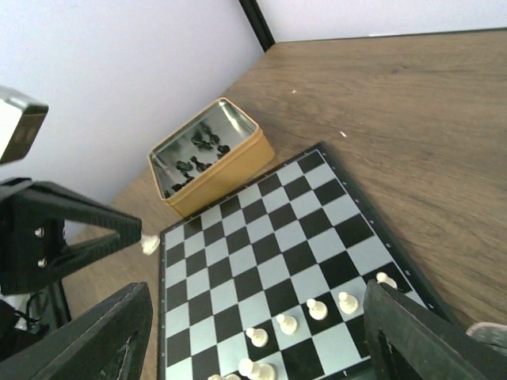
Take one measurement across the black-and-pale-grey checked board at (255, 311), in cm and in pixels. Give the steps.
Physical size ≈ 27.6 cm
Edges: (158, 366), (391, 234)
Size in the image = √((391 - 158)² + (366 - 234)²) = 268 px
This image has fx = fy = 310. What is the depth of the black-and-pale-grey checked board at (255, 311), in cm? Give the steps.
Depth = focal length × physical size / size in the image = 310 × 27.6 / 268 = 31.9 cm
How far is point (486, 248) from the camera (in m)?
0.262
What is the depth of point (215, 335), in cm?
31.6
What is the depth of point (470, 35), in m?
0.449
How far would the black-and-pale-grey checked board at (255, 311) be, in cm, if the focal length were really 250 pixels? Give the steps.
Depth = focal length × physical size / size in the image = 250 × 27.6 / 268 = 25.7 cm
